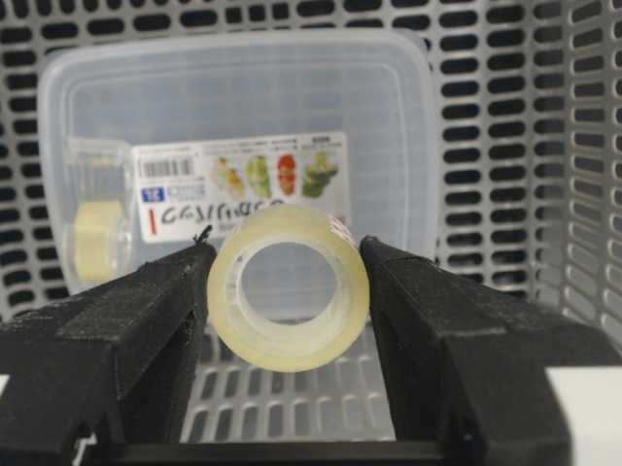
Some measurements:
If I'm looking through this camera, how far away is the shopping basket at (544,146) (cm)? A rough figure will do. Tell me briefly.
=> Around 40 cm.
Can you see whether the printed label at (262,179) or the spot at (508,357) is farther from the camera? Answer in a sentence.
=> The printed label at (262,179) is more distant.
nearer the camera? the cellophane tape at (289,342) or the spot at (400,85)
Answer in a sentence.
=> That would be the cellophane tape at (289,342).
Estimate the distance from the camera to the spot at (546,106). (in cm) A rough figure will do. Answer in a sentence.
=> I'd say 40 cm.
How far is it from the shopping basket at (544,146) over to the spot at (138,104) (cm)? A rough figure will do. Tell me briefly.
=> About 26 cm apart.
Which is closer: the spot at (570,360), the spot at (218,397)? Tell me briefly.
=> The spot at (570,360), by the look of it.
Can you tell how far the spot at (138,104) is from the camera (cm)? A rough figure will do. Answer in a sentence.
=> The camera is 32 cm from the spot at (138,104).
